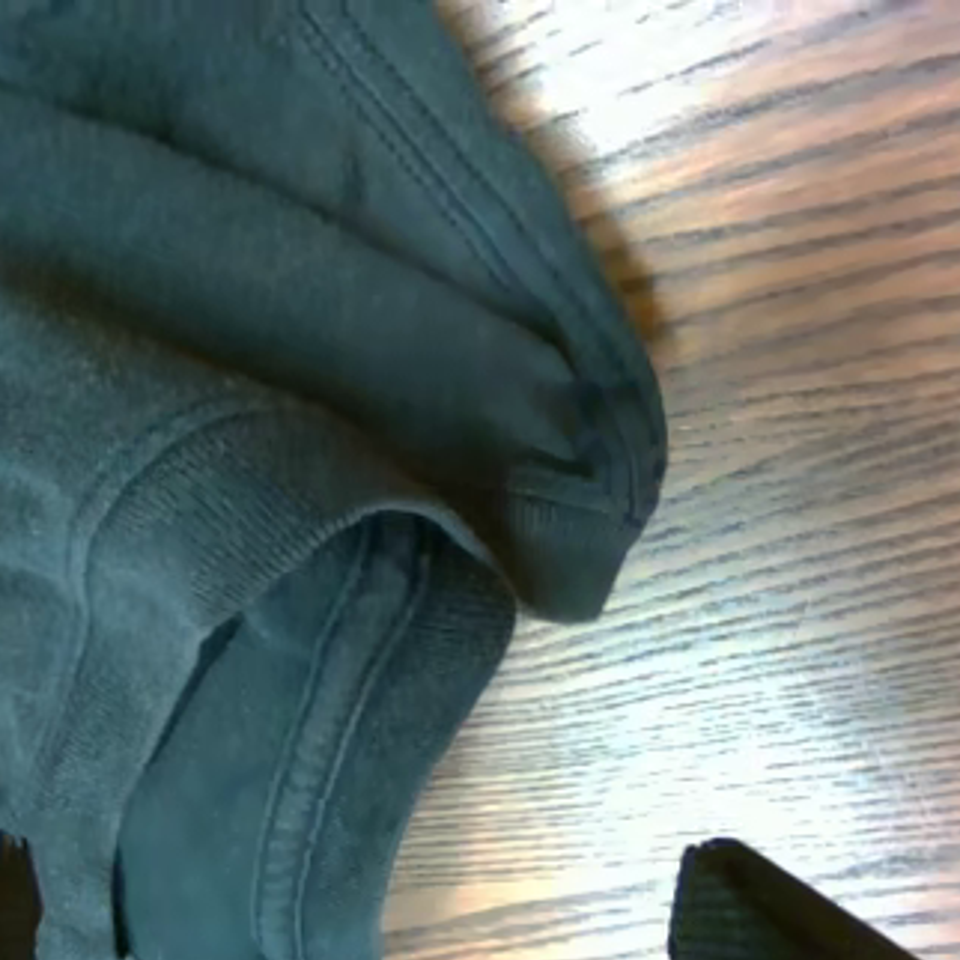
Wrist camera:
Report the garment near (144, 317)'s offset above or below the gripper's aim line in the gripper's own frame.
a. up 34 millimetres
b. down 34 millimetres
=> a.
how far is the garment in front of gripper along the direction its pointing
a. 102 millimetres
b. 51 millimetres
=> a.
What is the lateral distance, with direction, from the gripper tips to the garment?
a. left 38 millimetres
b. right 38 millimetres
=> a.
